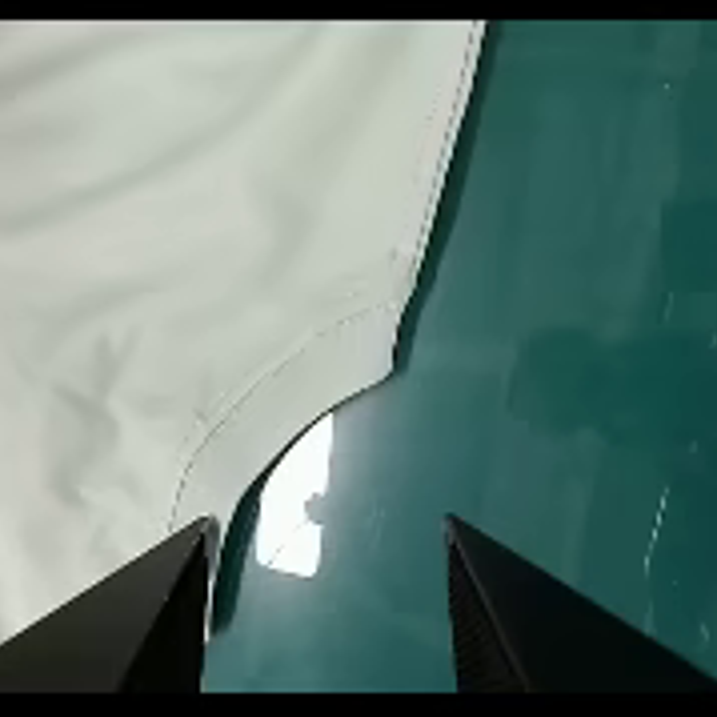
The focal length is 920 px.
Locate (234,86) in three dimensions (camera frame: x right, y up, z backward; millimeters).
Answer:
(-42, 91, -311)

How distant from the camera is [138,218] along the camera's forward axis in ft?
1.075

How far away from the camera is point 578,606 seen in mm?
132

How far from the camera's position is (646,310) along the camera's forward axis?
11.26 inches

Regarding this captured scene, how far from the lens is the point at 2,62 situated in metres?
0.335

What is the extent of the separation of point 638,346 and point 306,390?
0.109 meters

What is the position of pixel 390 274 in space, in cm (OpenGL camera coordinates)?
(1.0, 2.8, -30.6)

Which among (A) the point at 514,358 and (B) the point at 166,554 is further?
(A) the point at 514,358

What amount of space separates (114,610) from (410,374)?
196 mm

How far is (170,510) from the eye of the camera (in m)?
0.341

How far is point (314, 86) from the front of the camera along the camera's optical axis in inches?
11.95

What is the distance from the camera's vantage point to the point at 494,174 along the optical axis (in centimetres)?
29.3

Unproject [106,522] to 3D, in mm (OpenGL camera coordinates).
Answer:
(-99, -64, -350)

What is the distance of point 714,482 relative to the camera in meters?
0.287

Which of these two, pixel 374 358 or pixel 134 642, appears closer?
pixel 134 642

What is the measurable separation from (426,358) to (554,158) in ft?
0.240

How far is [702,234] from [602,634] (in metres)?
0.185

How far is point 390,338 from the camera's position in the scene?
0.309 meters

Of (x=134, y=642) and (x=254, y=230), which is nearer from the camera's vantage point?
(x=134, y=642)

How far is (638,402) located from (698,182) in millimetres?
66

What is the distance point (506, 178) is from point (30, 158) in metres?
0.175
